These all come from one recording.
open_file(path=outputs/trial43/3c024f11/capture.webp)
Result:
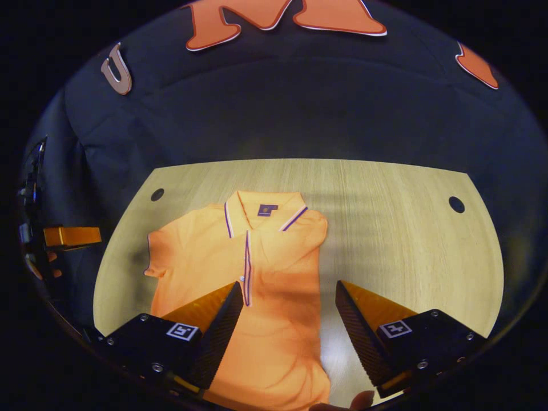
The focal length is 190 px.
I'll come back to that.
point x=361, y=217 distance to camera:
33 centimeters
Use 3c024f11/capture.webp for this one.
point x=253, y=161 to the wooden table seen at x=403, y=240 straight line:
44 centimeters
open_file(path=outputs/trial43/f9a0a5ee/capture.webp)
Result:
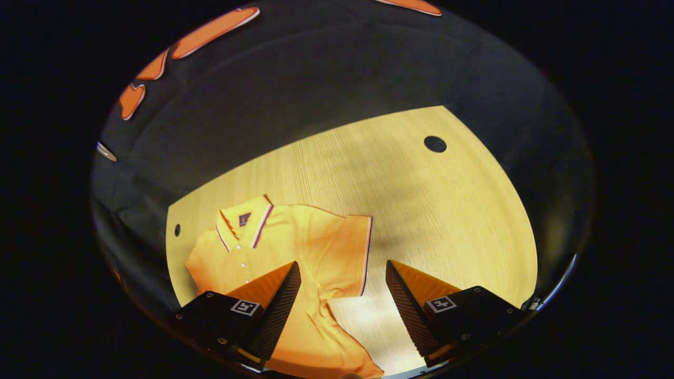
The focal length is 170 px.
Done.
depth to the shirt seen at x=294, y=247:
29 centimeters
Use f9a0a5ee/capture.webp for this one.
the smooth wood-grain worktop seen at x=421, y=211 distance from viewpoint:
27 centimeters
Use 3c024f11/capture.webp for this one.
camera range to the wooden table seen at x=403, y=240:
27 centimeters
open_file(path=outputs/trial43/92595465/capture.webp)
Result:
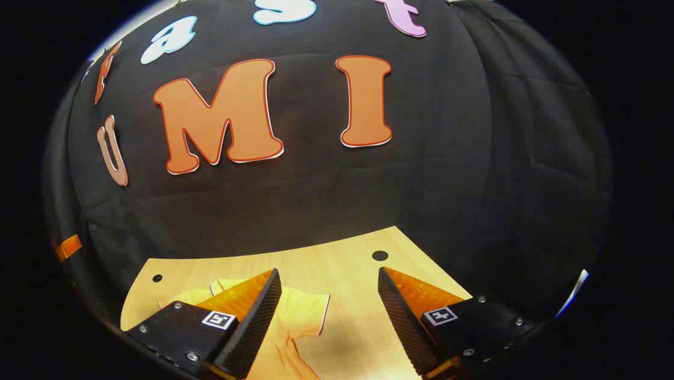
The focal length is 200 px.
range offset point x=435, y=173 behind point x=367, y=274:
16 centimeters
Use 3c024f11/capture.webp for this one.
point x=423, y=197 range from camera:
32 centimeters
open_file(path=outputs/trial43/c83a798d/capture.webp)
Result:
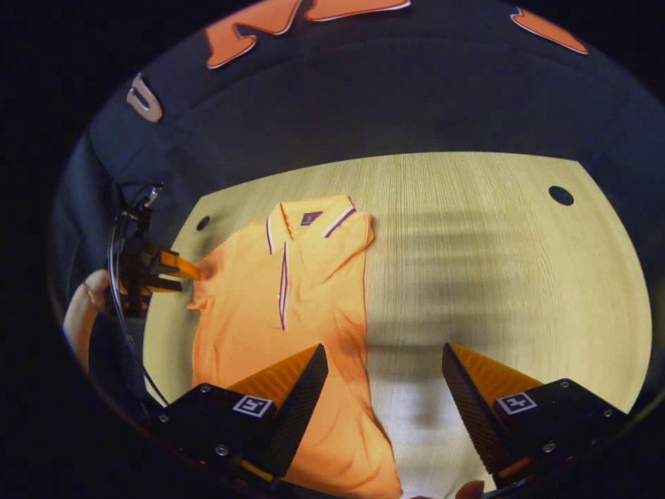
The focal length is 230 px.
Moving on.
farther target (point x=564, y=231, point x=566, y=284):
point x=564, y=231
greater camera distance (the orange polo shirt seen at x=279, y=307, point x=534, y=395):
the orange polo shirt seen at x=279, y=307
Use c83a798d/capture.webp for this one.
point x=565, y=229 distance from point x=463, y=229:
18 centimeters
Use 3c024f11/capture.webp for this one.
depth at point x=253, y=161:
51 centimeters
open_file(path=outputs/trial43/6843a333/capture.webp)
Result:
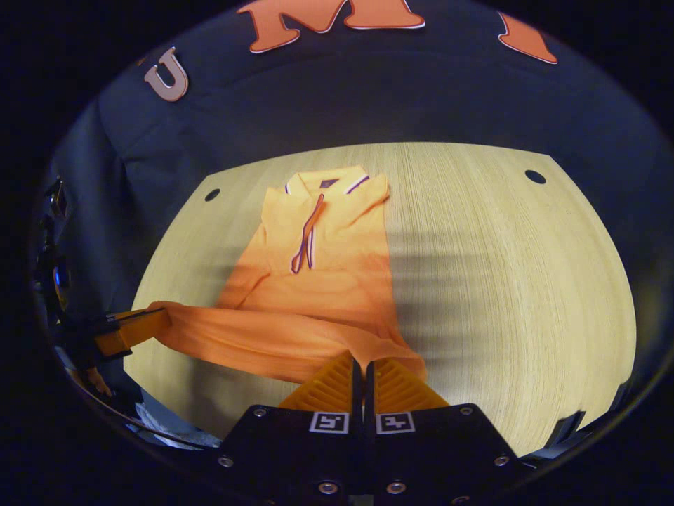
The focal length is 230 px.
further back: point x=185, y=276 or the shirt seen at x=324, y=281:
point x=185, y=276
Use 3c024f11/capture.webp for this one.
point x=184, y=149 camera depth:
50 centimeters
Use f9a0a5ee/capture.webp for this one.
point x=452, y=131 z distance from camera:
33 centimeters
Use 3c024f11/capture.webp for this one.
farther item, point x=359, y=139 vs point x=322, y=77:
point x=359, y=139
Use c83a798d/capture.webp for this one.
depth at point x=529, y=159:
31 centimeters
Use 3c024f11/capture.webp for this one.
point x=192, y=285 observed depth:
29 centimeters
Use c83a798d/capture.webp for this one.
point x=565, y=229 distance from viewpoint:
21 centimeters
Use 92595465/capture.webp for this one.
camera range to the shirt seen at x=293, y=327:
33 centimeters
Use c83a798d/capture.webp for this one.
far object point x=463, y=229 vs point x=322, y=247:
point x=322, y=247
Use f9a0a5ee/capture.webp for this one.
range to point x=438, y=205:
27 centimeters
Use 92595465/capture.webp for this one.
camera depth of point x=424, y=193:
69 centimeters
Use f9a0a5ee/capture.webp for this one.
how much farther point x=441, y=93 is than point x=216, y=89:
13 centimeters
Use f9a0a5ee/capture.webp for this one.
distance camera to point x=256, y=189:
37 centimeters
